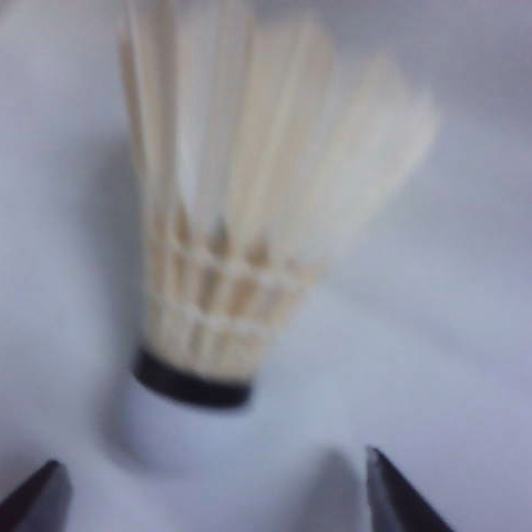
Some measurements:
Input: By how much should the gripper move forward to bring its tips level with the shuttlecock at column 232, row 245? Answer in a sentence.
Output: The forward distance from the fingertips along the tool axis to the shuttlecock at column 232, row 245 is 0.015 m.
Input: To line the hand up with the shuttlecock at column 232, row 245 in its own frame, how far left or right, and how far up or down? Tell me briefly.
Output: Go 0.004 m right and 0.039 m up.
